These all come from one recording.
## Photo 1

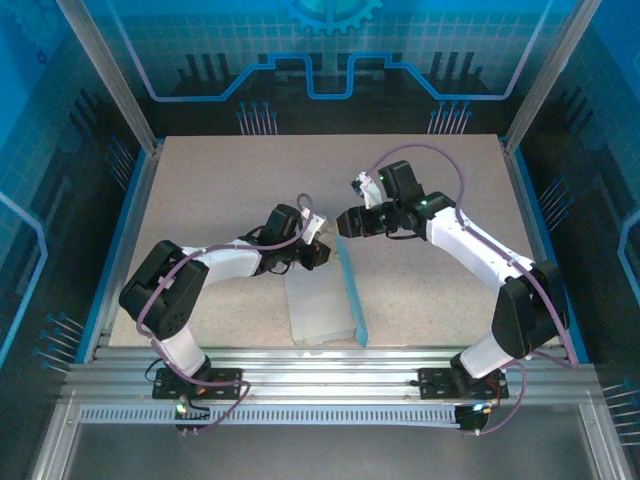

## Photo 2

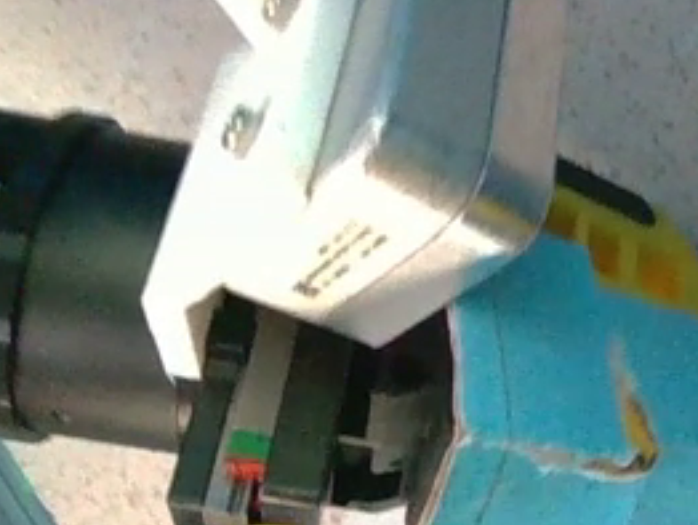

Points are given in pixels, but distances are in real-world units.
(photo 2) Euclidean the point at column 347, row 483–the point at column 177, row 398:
4 centimeters
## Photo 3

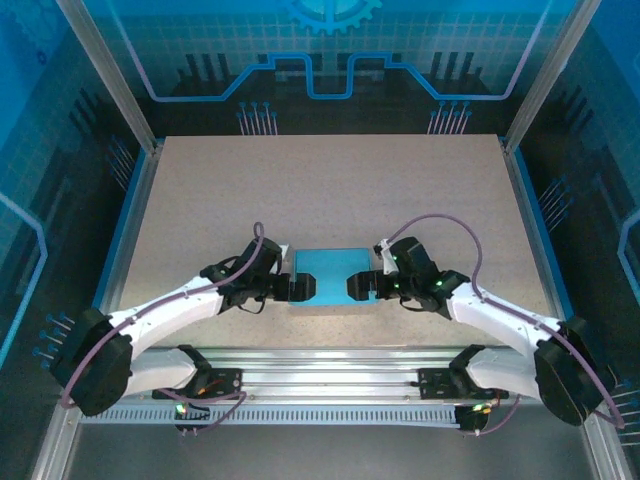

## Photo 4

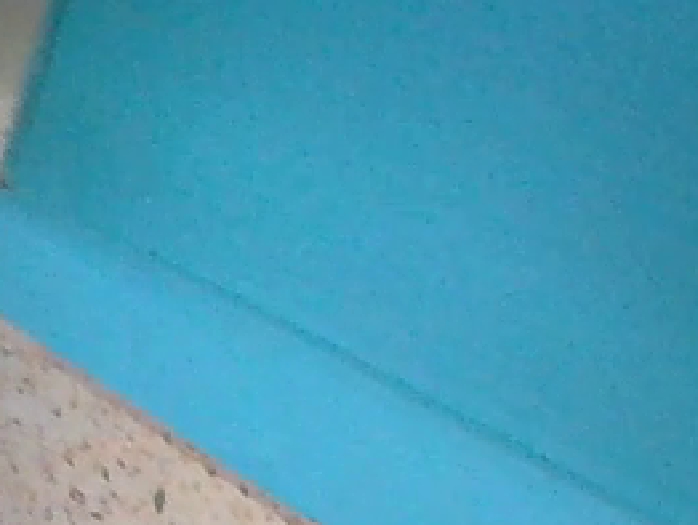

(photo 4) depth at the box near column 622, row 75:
15 centimeters
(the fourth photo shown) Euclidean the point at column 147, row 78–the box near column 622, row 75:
10 centimeters
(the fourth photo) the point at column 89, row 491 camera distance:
26 centimeters
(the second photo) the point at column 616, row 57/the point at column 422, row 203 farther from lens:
the point at column 616, row 57
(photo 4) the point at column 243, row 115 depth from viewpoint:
20 centimeters
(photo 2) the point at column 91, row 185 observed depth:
18 centimeters
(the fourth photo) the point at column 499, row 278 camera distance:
16 centimeters
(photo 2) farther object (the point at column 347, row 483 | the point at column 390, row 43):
the point at column 347, row 483
